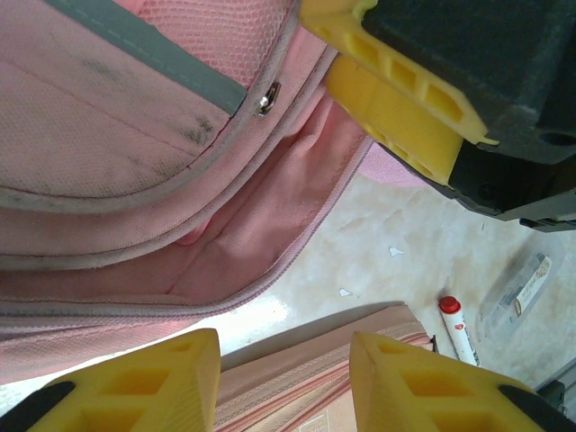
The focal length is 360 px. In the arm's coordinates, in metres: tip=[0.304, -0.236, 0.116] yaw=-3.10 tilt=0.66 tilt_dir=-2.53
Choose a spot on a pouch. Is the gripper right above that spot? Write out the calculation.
Pouch: at (306, 360)
Going straight down, the gripper lands at: (174, 265)
Offset right in the image ≈ 0.073 m
Offset up in the image ≈ -0.065 m
Image right, in the arm's axes = (cos(yaw), sin(yaw)) = (cos(-3.10), sin(-3.10)) = (-0.999, -0.042)
Image up, in the arm's axes = (-sin(yaw), cos(yaw)) = (0.042, -0.999)
Move = offset right × image right + offset up × image up = 0.073 × (-0.999, -0.042) + (-0.065) × (0.042, -0.999) = (-0.076, 0.062) m
Goal = tip + move = (0.304, -0.236) + (-0.076, 0.062) = (0.228, -0.174) m
Length of the move = √((-0.076)² + 0.062²) = 0.098 m
Lined up (within 0.02 m)? 0.098 ≥ 0.02, so no
